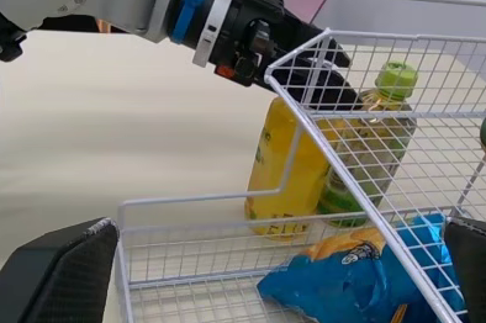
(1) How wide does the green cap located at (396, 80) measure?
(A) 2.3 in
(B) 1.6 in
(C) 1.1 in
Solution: (C) 1.1 in
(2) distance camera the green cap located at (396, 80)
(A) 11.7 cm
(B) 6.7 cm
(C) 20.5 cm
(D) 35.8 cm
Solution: (D) 35.8 cm
